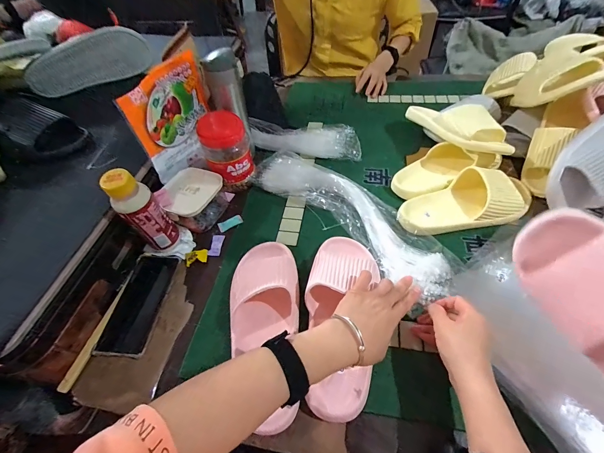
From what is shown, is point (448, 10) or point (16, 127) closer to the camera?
point (16, 127)

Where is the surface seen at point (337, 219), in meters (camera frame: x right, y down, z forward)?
(0.065, -0.014, 0.529)

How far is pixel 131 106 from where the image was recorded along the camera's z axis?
443 millimetres

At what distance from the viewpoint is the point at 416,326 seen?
1.329 ft

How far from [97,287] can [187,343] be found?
0.532 feet

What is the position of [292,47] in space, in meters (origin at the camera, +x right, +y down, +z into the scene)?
(-0.034, -0.608, 0.982)

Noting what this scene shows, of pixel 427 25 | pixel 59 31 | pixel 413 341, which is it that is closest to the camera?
pixel 413 341

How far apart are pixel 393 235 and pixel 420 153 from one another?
269 mm

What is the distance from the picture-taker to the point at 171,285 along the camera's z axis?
18.79 inches

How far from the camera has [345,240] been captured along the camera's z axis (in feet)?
1.581

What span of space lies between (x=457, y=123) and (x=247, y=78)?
0.556 meters

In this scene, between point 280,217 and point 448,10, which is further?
point 448,10

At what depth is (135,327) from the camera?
542 mm

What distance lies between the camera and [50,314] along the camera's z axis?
1.211ft

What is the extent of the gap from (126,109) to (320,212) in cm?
35.5

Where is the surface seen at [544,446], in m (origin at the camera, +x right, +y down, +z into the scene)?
(0.286, 0.260, 0.341)

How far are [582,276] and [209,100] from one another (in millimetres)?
634

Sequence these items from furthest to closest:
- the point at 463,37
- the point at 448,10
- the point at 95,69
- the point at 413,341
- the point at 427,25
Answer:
the point at 448,10 > the point at 427,25 > the point at 463,37 > the point at 95,69 > the point at 413,341

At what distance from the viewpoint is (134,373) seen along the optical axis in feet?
1.327

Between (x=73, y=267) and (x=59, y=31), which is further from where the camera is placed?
(x=59, y=31)

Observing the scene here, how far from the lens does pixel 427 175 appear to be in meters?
0.578

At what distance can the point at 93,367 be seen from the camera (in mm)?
412

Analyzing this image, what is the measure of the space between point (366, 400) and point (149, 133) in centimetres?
51.3
